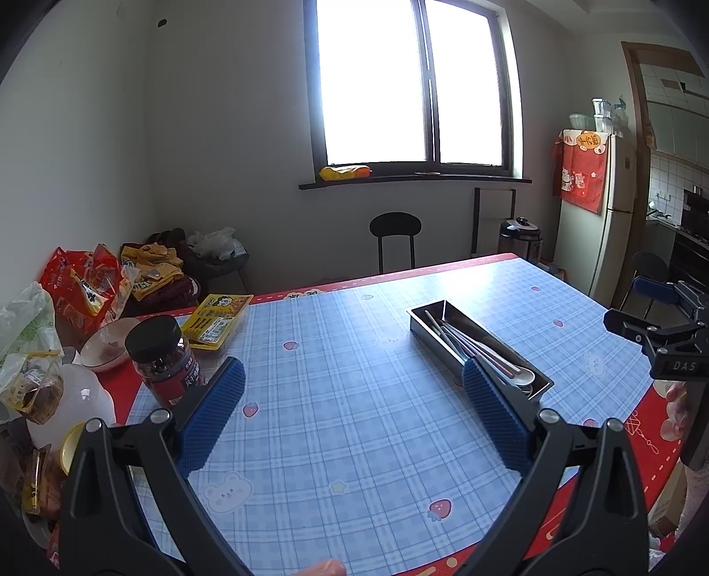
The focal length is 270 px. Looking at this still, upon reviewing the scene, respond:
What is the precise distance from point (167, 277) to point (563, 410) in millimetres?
1066

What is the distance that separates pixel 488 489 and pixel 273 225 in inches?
51.93

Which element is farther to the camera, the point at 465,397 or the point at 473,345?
the point at 473,345

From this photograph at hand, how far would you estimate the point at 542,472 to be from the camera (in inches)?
1.57

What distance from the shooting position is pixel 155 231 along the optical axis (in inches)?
41.71

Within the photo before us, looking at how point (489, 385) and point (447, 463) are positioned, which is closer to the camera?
point (489, 385)

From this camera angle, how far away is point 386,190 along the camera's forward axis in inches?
53.82

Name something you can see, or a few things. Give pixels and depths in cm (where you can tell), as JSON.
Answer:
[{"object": "fridge", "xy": [594, 212]}, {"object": "yellow packet", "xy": [217, 321], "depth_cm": 50.2}, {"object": "bowl", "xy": [104, 349]}, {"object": "black lid", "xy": [153, 336], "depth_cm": 29.5}, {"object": "tray", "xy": [418, 323], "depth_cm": 47.0}]

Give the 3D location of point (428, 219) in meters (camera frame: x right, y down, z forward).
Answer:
(0.422, -0.372, 1.499)

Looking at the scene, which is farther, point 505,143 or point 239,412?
point 505,143

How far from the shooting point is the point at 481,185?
4.906 ft

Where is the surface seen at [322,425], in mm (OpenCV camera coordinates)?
(-43, 191, 333)

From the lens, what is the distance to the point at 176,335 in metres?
0.31

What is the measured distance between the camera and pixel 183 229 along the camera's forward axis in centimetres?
116.3

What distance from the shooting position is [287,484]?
0.25m

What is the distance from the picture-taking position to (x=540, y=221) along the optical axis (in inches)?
67.38

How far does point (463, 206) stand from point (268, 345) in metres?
1.45

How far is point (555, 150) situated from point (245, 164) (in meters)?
2.04
